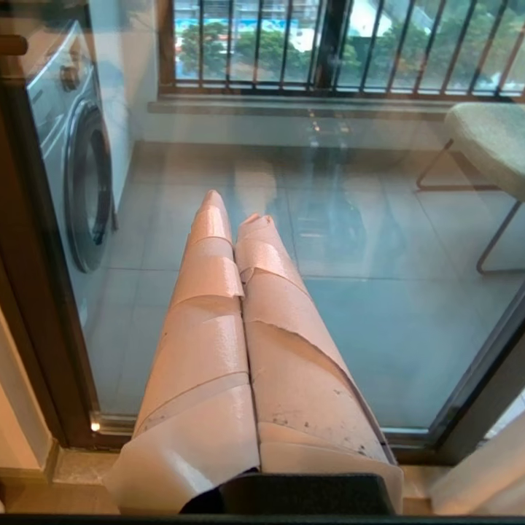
Q1. Ignore everything else; how wide is the washing machine? Report lengths in mm.
A1. About 102 mm.

Q2. What's the depth to the washing machine? Report lengths in mm.
A2. About 651 mm.

